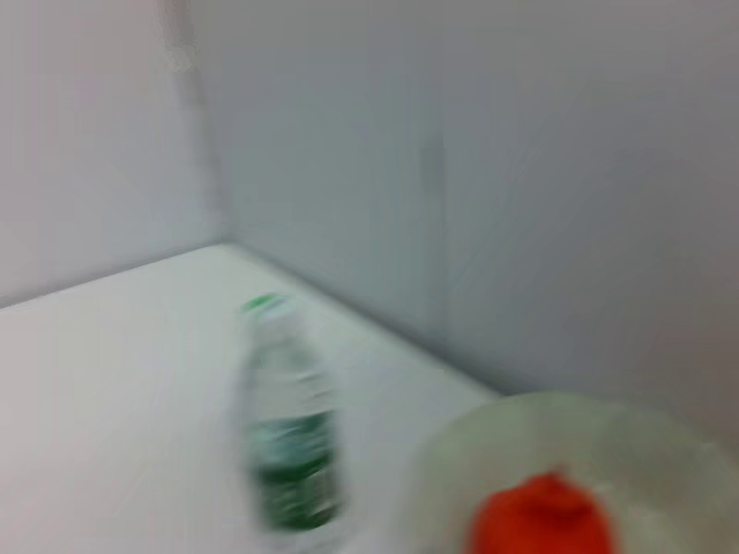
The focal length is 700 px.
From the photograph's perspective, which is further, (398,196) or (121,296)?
(121,296)

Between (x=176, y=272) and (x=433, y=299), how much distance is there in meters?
0.346

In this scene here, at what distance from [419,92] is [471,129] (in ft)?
0.212

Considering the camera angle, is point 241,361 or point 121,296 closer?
point 241,361

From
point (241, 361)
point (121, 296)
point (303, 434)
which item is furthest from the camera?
point (121, 296)

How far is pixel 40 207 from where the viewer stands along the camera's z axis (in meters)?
0.787

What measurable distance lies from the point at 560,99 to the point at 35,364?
1.787 ft

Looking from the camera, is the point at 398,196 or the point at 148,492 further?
the point at 398,196

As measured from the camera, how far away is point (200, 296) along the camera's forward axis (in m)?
0.808

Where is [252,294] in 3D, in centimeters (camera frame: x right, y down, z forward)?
(-14.3, 1.8, 80.1)

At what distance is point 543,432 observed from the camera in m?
0.496

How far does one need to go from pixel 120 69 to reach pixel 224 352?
0.347m

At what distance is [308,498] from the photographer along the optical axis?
1.429 feet

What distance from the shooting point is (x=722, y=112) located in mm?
418

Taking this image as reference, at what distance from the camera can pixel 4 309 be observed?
31.37 inches

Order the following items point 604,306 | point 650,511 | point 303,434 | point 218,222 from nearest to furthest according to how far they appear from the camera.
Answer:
point 303,434, point 650,511, point 604,306, point 218,222

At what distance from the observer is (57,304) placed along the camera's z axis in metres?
0.806

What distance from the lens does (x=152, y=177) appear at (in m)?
0.853

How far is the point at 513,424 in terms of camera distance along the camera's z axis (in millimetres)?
488

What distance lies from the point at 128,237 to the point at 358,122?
0.348m

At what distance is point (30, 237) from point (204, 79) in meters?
0.273

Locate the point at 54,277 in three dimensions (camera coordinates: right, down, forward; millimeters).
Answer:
(-378, -2, 828)

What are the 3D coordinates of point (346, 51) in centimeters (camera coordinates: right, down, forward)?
(-2.9, -21.7, 66.8)
